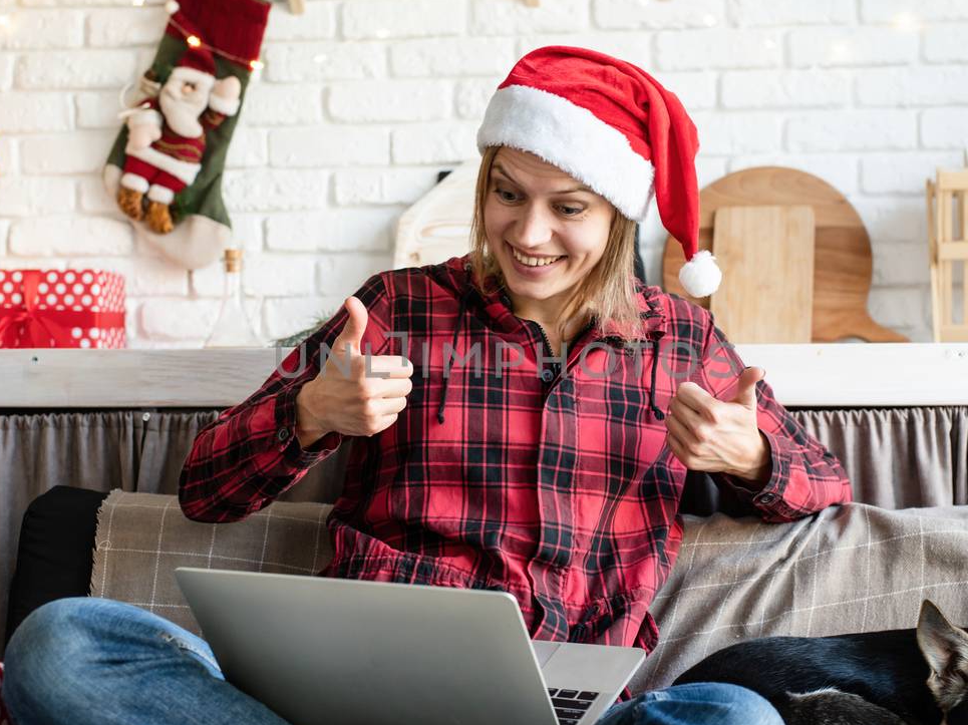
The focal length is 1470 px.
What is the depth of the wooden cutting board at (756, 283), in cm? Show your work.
Edges: (762, 206), (762, 343)
Physical size ≈ 24.2 cm
Apparent size = 343 − 206 = 137 px
Distance from the camera = focal length × physical size / apparent size = 1470 × 24.2 / 137 = 259.7 cm
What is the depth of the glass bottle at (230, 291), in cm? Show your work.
Edges: (238, 247), (214, 346)
Physical size ≈ 19.1 cm
Apparent size = √((238 − 214)² + (346 − 247)²) = 102 px
Distance from the camera = focal length × physical size / apparent size = 1470 × 19.1 / 102 = 275.3 cm
